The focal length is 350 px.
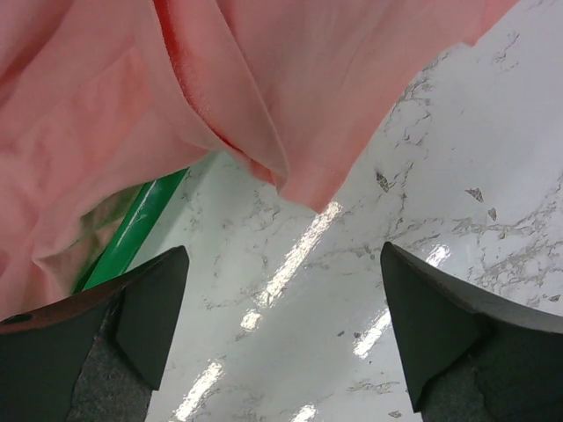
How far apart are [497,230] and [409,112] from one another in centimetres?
10.4

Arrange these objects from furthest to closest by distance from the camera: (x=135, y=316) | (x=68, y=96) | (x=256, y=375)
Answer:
(x=256, y=375)
(x=68, y=96)
(x=135, y=316)

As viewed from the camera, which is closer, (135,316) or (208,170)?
(135,316)

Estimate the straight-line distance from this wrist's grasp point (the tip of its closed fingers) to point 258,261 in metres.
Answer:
0.074

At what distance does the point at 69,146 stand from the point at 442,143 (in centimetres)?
21.5

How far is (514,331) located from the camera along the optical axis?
63mm

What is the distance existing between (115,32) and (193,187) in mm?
88

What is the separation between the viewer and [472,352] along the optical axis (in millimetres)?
77

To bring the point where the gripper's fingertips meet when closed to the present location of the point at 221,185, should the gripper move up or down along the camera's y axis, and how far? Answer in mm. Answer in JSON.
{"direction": "up", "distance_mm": 34}

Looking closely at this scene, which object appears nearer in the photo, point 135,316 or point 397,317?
point 135,316

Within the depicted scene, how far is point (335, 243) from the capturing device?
0.221 m

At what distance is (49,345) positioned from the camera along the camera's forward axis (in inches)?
2.50

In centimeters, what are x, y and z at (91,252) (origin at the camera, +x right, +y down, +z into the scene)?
(-10.8, 2.3, 19.0)

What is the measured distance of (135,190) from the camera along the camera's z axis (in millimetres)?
182

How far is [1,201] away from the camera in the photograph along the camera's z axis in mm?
193

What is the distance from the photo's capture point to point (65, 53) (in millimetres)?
175

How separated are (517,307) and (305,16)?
0.162 metres

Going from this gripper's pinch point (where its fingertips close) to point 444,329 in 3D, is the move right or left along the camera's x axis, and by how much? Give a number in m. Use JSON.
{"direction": "right", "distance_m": 0.044}

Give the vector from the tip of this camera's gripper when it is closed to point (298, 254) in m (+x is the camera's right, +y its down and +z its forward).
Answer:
(0.010, 0.008, 0.072)

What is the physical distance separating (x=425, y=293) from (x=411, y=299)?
0.013 metres

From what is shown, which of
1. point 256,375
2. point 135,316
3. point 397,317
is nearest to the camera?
point 135,316

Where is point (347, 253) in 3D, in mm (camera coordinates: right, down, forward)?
(40, 27, 224)

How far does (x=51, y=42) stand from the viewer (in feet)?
0.570

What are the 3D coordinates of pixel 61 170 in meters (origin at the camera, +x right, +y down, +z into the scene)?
(-0.126, -0.023, 0.191)

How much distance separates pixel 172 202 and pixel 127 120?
5.1 centimetres

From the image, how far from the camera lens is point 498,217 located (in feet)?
0.745
